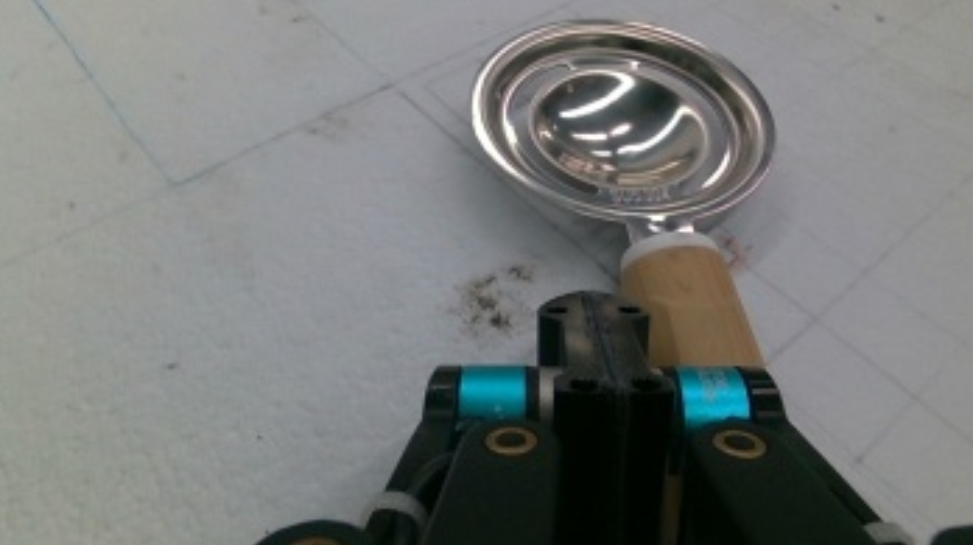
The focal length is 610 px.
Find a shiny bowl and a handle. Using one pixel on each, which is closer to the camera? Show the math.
Shiny bowl: at (624, 124), depth: about 15.7 cm
Handle: at (675, 272), depth: about 10.4 cm
Compare the depths: 10.4 < 15.7
Closer to the camera: handle
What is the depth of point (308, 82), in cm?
17.3
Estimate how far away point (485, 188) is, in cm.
15.0
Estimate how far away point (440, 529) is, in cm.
5.6
